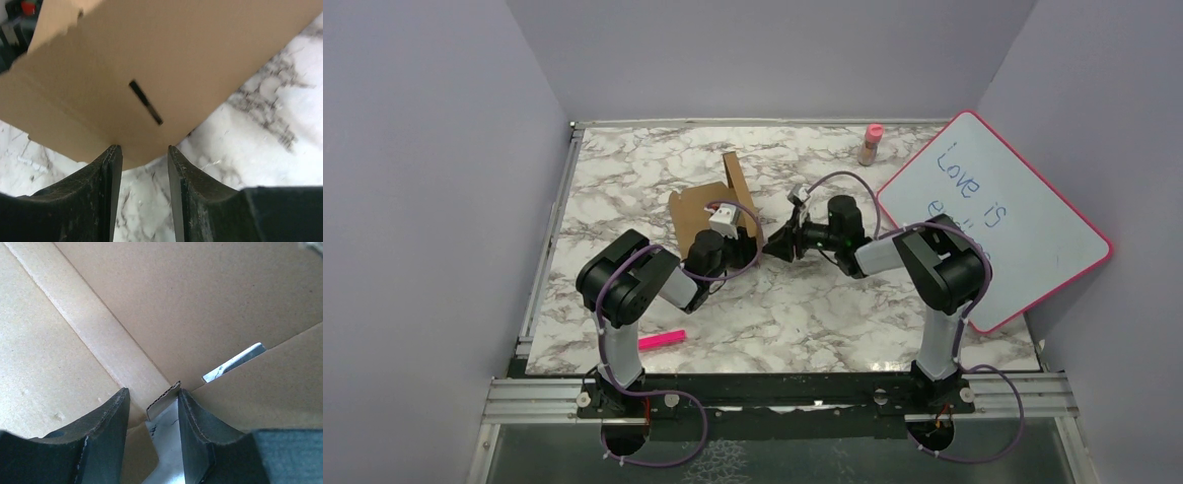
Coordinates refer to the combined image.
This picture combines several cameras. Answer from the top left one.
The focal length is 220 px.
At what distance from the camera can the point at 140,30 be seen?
99 millimetres

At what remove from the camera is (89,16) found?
83 millimetres

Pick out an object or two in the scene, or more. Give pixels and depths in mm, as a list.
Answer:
- slotted panel (148, 65): 116 mm

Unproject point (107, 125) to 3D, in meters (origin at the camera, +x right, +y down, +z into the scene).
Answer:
(-0.034, 0.003, 0.135)

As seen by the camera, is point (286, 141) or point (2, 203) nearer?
point (2, 203)

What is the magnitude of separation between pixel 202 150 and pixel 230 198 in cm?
14.7

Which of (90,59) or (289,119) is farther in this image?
(289,119)

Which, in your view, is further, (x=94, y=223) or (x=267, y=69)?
(x=267, y=69)

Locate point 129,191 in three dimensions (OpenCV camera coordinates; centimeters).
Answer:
(-2.8, 6.2, 18.9)

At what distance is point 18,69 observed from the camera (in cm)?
8.7

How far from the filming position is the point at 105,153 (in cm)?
12.2

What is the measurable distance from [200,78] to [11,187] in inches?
9.12

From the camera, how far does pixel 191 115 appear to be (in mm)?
175

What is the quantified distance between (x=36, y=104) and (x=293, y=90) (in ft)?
0.62

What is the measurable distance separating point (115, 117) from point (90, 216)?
6.8cm

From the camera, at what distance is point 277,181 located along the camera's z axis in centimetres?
15.9

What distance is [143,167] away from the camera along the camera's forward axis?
195mm

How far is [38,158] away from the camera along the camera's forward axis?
23.5 cm
